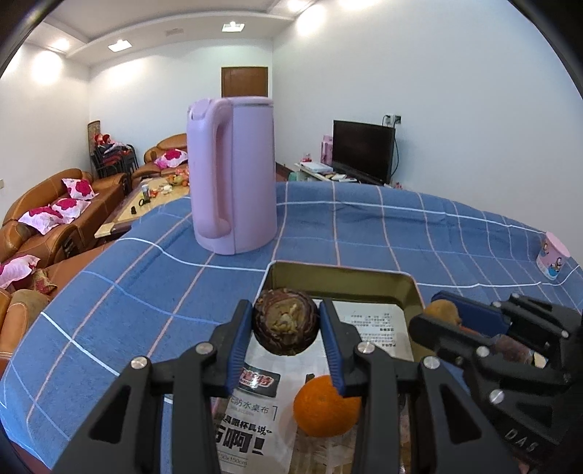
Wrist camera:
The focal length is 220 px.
How far is the spot at pixel x=305, y=120 from where the picture was taken?
[A] 885.2 centimetres
[B] 488.0 centimetres
[C] 269.0 centimetres
C
Next: the spot at pixel x=420, y=276 or the dark purple-brown fruit at x=285, y=321, which is closer to the camera?
[A] the dark purple-brown fruit at x=285, y=321
[B] the spot at pixel x=420, y=276
A
Please give distance of the dark purple-brown fruit at x=285, y=321 from the spot at pixel x=420, y=276.
[A] 60.1 centimetres
[B] 93.3 centimetres
[C] 24.9 centimetres
[D] 38.7 centimetres
C
